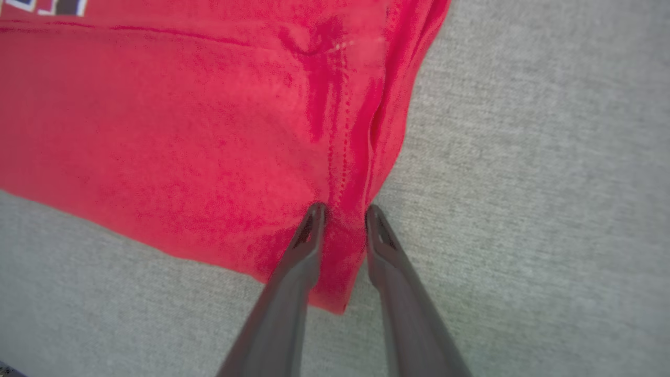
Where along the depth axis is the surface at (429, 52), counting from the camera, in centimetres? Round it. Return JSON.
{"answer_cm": 9}
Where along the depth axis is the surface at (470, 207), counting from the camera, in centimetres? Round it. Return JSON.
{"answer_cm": 9}
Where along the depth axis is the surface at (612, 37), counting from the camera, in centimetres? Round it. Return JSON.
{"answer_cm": 8}
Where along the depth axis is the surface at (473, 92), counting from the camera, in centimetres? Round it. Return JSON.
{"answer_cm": 9}
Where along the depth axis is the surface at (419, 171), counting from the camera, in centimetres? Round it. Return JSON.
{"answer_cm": 9}
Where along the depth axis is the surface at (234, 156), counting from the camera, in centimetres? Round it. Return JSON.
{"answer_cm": 10}
